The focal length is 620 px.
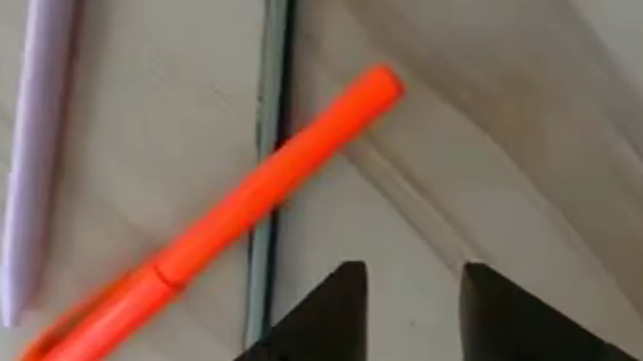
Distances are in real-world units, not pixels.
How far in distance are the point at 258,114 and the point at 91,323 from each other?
0.236 feet

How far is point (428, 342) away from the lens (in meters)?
0.177

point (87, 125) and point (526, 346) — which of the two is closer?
point (526, 346)

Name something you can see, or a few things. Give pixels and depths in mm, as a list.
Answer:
- pink pen (47,64): 158 mm
- red-orange pen (212,235): 159 mm
- thin dark stick (269,104): 158 mm

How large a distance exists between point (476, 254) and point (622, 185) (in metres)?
0.043

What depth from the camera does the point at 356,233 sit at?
0.553ft

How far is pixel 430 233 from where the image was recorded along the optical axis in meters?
0.168

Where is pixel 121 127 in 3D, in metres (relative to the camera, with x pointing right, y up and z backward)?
(-0.051, 0.013, -0.163)

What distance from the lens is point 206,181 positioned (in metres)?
0.166

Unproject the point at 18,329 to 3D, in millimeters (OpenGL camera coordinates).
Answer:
(-84, -42, -179)

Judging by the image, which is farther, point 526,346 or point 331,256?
point 331,256

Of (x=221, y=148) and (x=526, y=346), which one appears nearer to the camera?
(x=526, y=346)

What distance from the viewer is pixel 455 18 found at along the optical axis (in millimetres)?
152

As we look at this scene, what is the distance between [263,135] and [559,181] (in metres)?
0.079

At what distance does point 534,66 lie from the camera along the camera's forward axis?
0.155 m

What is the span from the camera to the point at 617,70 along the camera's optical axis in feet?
0.506

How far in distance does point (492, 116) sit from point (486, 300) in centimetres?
8.1

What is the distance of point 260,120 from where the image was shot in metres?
0.160
